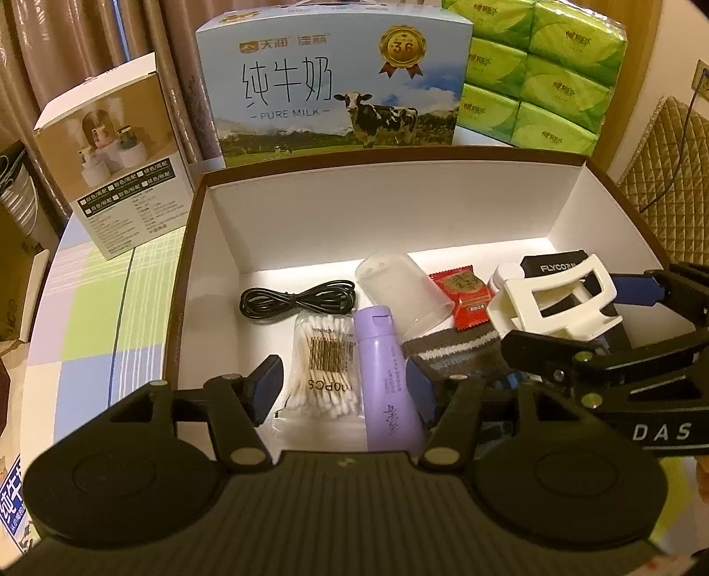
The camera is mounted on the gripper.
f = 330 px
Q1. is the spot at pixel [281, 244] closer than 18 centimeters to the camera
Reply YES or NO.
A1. NO

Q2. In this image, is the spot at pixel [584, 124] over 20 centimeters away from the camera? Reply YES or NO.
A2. YES

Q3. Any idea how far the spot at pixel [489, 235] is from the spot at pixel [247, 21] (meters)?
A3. 0.315

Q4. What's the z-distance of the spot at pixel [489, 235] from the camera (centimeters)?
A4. 30.8

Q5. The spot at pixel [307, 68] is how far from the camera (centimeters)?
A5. 27.2

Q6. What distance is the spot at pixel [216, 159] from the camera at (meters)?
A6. 0.417

